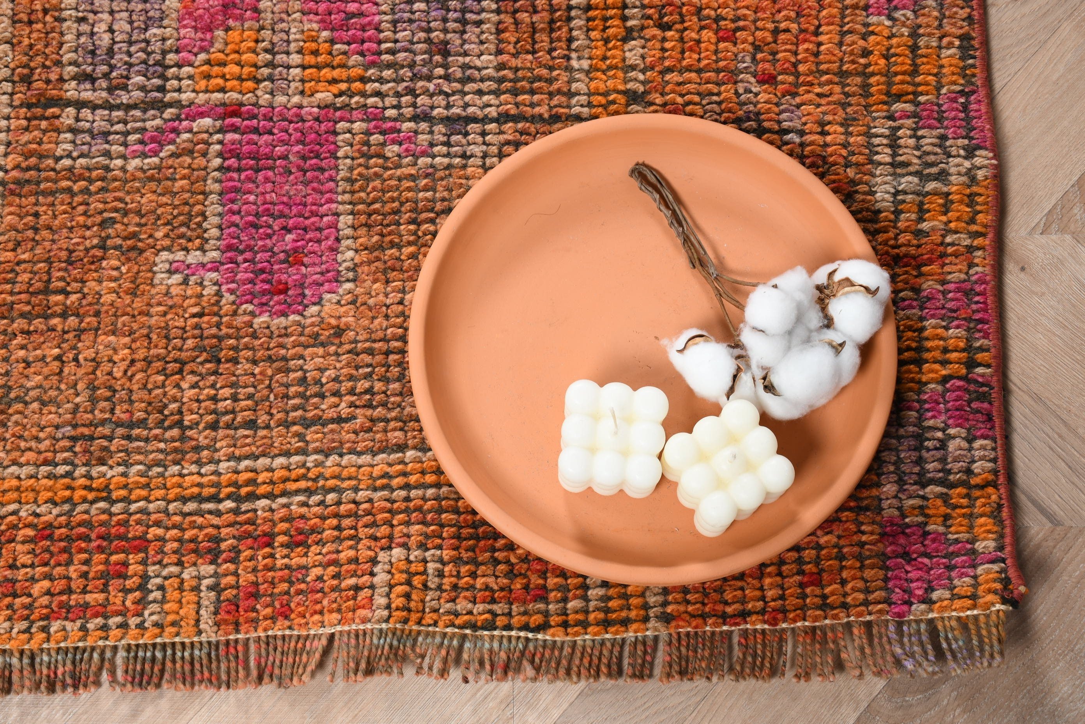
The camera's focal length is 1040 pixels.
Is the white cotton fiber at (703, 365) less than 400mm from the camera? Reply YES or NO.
NO
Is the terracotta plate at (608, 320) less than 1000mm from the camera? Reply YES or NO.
YES
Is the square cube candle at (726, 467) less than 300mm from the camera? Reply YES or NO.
NO
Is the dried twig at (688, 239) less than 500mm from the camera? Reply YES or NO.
NO
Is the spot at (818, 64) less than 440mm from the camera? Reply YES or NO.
NO
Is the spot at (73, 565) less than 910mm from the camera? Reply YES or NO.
YES
